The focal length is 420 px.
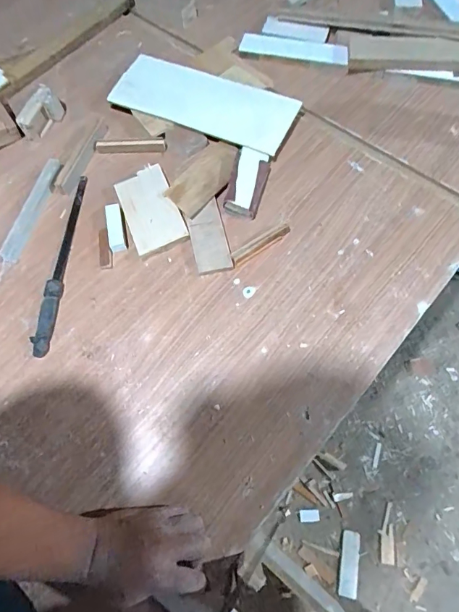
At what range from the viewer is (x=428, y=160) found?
0.673 metres

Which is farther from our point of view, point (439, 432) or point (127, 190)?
point (439, 432)

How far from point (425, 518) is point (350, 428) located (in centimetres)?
29.2

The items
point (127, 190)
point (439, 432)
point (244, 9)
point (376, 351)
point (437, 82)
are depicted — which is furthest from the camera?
point (439, 432)

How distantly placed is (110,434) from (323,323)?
31.4 cm

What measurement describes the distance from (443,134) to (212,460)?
2.056 feet

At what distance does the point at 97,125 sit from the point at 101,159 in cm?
7.9

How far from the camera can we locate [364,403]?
1.248 meters

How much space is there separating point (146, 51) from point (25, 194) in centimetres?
35.3

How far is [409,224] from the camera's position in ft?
2.074

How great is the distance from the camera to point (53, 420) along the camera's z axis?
54.8 cm

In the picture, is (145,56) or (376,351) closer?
(376,351)

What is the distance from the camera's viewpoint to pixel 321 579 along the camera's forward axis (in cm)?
108.4

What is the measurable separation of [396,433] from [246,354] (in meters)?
0.851

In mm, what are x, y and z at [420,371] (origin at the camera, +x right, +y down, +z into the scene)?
(580, 198, 1277)

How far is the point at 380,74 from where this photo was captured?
74.1 cm

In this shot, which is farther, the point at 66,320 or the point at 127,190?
the point at 127,190

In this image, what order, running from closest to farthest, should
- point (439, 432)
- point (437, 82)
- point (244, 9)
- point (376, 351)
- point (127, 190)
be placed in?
1. point (376, 351)
2. point (127, 190)
3. point (437, 82)
4. point (244, 9)
5. point (439, 432)

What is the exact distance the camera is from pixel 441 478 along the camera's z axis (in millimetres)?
1163

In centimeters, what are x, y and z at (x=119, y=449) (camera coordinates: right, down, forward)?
(-13.7, 17.8, 52.3)

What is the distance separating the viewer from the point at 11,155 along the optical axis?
0.748m

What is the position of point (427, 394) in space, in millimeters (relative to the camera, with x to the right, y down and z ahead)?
(589, 264, 1255)

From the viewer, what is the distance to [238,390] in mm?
545
